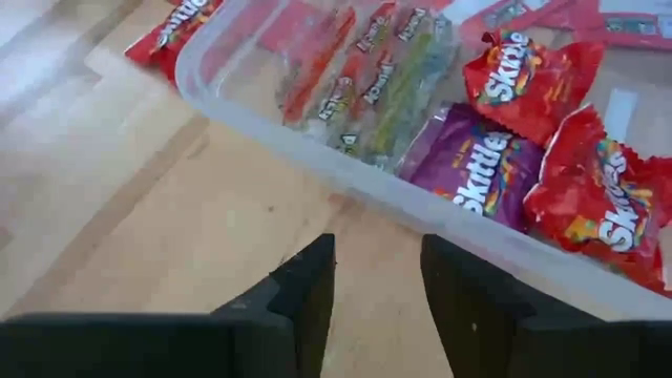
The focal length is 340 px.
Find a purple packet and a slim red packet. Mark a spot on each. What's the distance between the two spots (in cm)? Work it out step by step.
Purple packet: pixel (469, 162), depth ≈ 16.1 cm
Slim red packet: pixel (528, 80), depth ≈ 16.4 cm
Difference across the image ≈ 5.0 cm
Depth difference = 16.4 − 16.1 = 0.3 cm
Straight-line distance = √(difference across the image² + depth difference²) = √(5.0² + 0.3²) = 5.0 cm
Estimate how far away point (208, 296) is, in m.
0.165
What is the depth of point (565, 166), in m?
0.153
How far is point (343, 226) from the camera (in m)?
0.175
